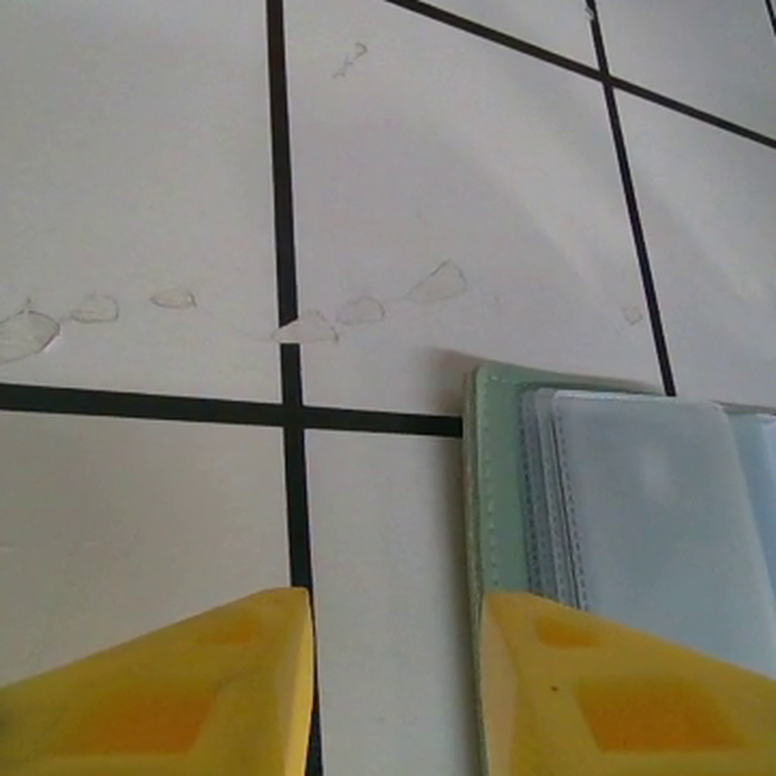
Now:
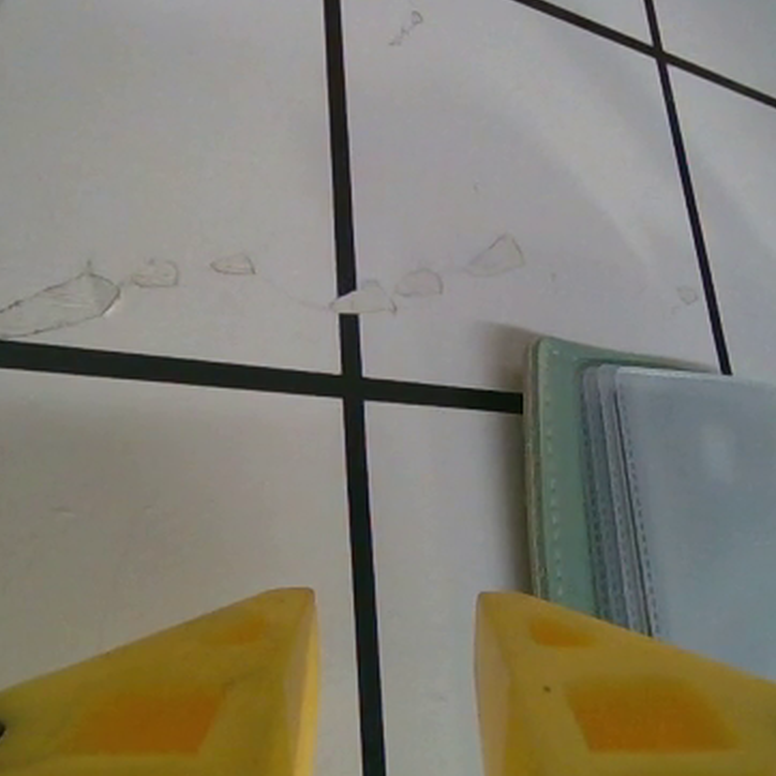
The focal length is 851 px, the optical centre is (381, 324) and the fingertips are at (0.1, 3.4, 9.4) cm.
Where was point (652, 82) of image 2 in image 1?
[598, 106]
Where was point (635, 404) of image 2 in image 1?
[572, 426]
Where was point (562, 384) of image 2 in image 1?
[501, 409]
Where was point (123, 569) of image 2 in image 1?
[62, 600]
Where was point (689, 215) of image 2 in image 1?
[634, 236]
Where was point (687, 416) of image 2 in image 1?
[624, 437]
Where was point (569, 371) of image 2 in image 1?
[507, 396]
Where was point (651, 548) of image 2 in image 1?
[586, 568]
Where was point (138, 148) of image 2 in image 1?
[78, 186]
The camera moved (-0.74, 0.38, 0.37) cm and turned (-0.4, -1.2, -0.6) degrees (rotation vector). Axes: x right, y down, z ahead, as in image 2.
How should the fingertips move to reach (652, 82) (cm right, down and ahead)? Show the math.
In image 1: (598, 106)
Lens distortion: small
With the camera's turn undone = (598, 106) rotated by (0.4, 1.2, 0.6) degrees = (620, 101)
Disparity in x = 620 - 652 = -32 px
Pixels from centre = 620 - 381 = 239 px
Depth = (focal length * move right - pixels from centre * move ahead) / disparity = (851 * (-0.74) - 239 * 0.37) / (-32) = (-629.74 - 88.43) / (-32) = -718.17 / (-32) = 22.4 cm
Right of the camera = (x - centre x) * depth / focal length = (652 - 381) * 22.4 / 851 = 7.1 cm
Down from the camera = (y - centre y) * depth / focal length = (82 - 324) * 22.4 / 851 = -6.4 cm
From the fingertips = (right, down, depth) - fingertips = (7.1, -6.4, 22.4) - (0.1, 3.4, 9.4) = (7.0, -9.8, 13.0) cm
Between the fingers? no
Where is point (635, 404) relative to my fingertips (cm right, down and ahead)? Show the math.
In image 1: (572, 426)
Lens distortion: small
With the camera's turn undone = (572, 426) rotated by (0.4, 1.2, 0.6) degrees = (590, 423)
Disparity in x = 590 - 635 = -45 px
Pixels from centre = 590 - 381 = 209 px
Depth = (focal length * move right - pixels from centre * move ahead) / disparity = (851 * (-0.74) - 209 * 0.37) / (-45) = (-629.74 - 77.33) / (-45) = -707.07 / (-45) = 15.7 cm
Right of the camera = (x - centre x) * depth / focal length = (635 - 381) * 15.7 / 851 = 4.7 cm
Down from the camera = (y - centre y) * depth / focal length = (404 - 324) * 15.7 / 851 = 1.5 cm
From the fingertips = (right, down, depth) - fingertips = (4.7, 1.5, 15.7) - (0.1, 3.4, 9.4) = (4.6, -1.9, 6.3) cm
Between the fingers? no
